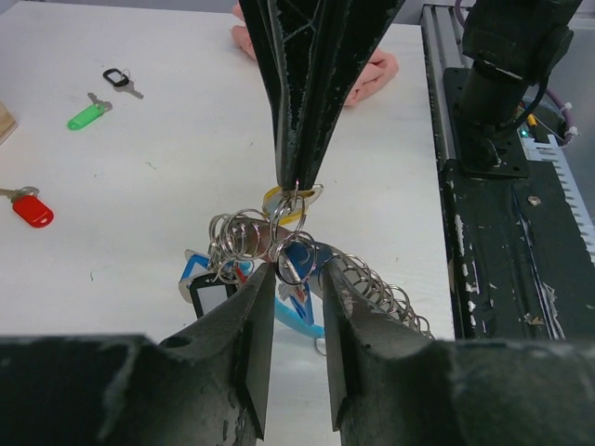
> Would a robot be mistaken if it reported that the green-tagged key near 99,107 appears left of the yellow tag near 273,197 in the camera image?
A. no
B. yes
A. no
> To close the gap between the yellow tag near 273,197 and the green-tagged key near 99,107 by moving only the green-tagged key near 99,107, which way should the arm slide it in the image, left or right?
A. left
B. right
B. right
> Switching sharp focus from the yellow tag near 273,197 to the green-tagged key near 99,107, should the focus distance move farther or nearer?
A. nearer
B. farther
B. farther
